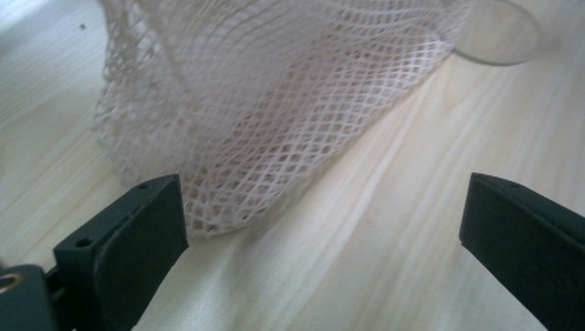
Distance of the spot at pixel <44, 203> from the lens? 144 mm
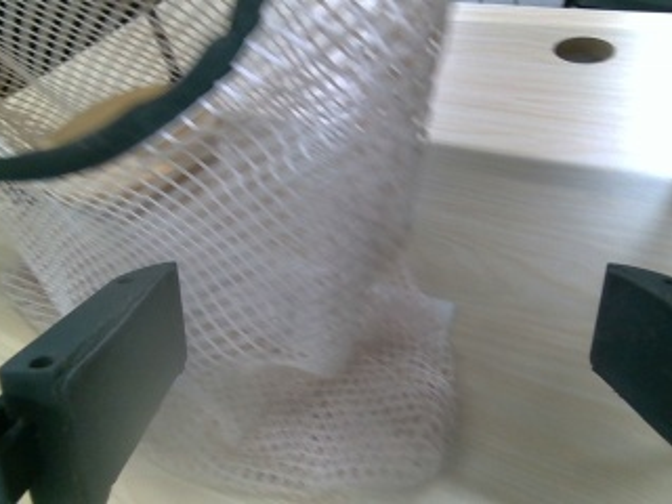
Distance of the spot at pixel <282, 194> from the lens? 154 mm
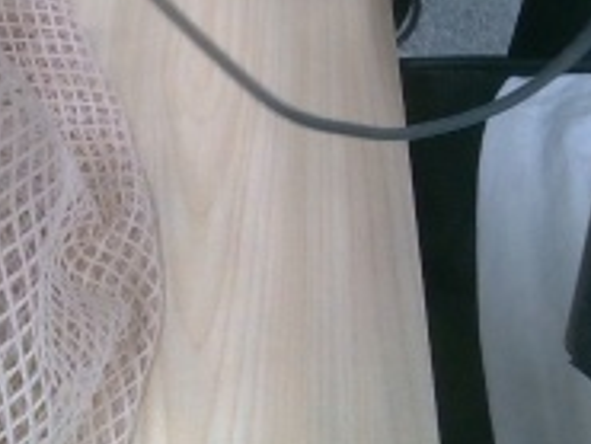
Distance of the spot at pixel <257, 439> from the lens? 210 mm
